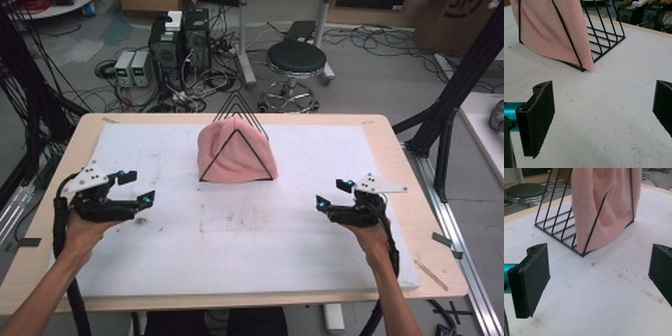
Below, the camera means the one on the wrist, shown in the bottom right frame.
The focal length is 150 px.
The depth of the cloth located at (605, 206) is 27.6 centimeters.
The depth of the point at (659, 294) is 22.9 centimeters.
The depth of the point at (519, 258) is 27.3 centimeters.
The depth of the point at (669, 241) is 33.6 centimeters.
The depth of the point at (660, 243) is 33.0 centimeters.
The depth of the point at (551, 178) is 265.1 centimeters.
